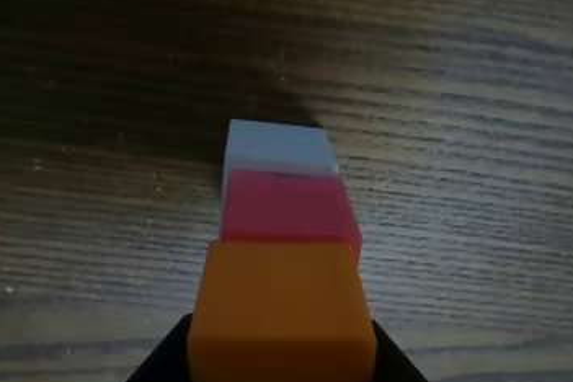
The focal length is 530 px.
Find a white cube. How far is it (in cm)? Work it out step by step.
Position in the image: (281, 147)
Endpoints: (224, 158), (335, 158)
Span in pixels = 335 − 224 = 111 px
Real span ≈ 2.7 cm
Depth = focal length × real span / span in pixels = 530 × 2.7 / 111 = 12.9 cm
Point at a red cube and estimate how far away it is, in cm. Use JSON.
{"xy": [288, 204], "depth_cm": 11.4}
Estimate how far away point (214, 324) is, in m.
0.080
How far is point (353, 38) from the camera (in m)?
0.135
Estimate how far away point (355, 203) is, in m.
0.151
